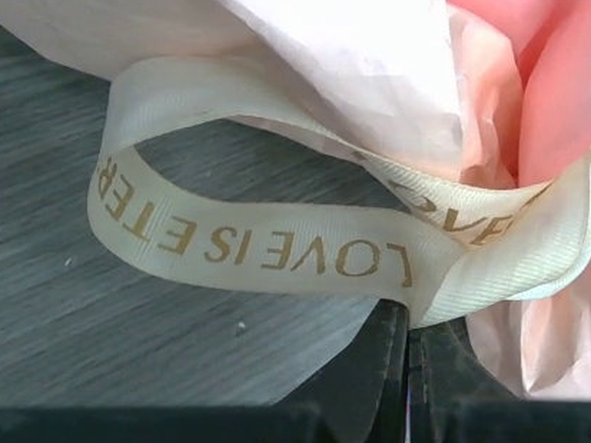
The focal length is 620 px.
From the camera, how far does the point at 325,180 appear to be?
0.219 metres

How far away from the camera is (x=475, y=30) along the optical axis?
0.123m

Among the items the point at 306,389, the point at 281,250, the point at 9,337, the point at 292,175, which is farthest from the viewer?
the point at 292,175

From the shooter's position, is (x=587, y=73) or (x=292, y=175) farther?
(x=292, y=175)

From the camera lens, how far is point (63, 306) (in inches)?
7.69

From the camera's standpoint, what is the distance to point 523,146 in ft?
0.411

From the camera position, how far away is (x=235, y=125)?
213 millimetres

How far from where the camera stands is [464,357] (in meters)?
0.098

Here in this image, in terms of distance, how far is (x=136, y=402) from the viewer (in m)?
0.198

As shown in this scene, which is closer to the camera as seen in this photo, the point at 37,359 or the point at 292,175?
the point at 37,359

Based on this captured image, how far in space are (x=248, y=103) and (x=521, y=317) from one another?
0.296 feet

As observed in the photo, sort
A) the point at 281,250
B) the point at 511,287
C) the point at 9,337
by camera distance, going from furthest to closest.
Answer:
the point at 9,337, the point at 281,250, the point at 511,287

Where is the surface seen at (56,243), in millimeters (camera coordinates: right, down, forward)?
(-68, 7, 196)

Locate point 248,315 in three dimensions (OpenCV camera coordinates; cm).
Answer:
(-1.4, 3.1, 20.9)

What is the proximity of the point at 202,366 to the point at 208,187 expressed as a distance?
2.25 inches

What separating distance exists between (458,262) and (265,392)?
0.107 metres

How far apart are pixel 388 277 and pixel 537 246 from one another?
0.119 feet

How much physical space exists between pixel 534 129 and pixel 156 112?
8.2 cm

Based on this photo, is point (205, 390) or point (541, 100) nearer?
point (541, 100)

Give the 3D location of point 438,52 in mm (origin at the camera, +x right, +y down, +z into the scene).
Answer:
(26, -31, 109)

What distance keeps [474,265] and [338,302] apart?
104 mm

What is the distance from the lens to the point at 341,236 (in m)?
0.153

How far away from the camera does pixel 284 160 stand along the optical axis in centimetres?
21.6
